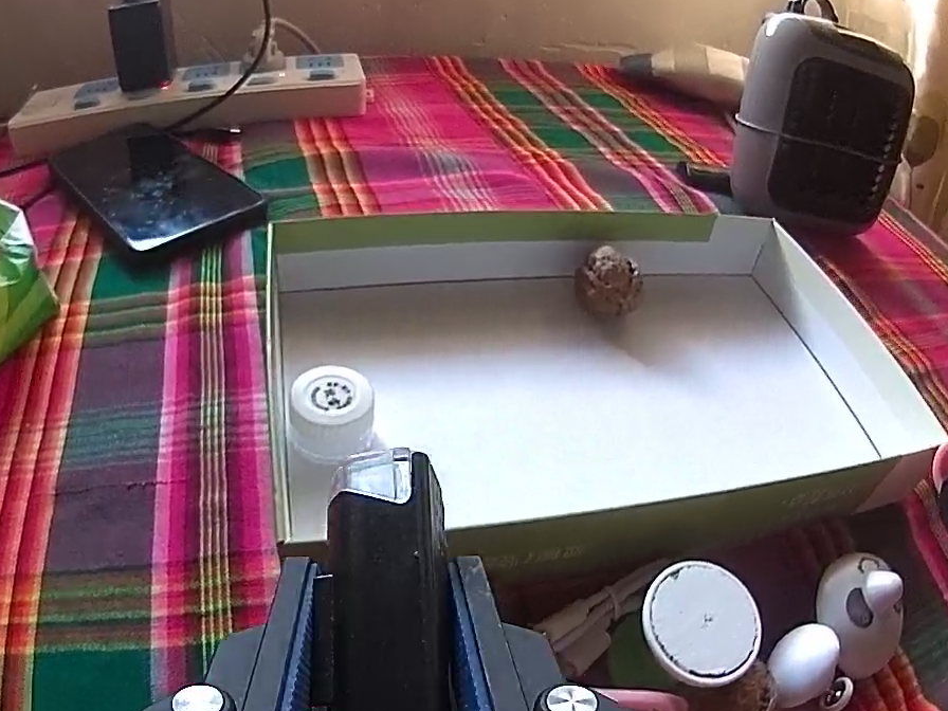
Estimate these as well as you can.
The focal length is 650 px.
The brown walnut is how far from the camera? (Unit: centimeters) A rough figure will do.
Answer:
25
how wide the brown walnut is? (Unit: centimeters) A rough figure will do.
Answer:
3
The white bottle cap and the shallow white-lined box: which one is nearer to the camera?
Answer:
white bottle cap
